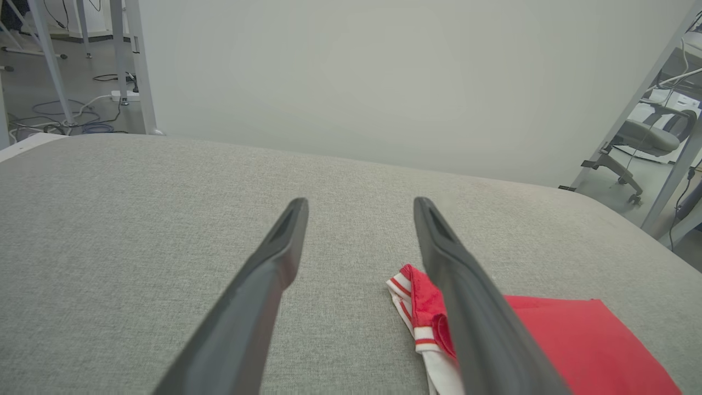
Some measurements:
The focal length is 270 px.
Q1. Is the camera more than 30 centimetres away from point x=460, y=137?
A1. Yes.

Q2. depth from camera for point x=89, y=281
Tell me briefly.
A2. It's about 20 centimetres away.

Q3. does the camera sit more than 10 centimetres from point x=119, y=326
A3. Yes.

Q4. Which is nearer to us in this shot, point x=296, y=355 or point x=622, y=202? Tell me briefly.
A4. Point x=296, y=355.

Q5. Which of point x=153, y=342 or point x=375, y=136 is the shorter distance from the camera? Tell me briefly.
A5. Should be point x=153, y=342.

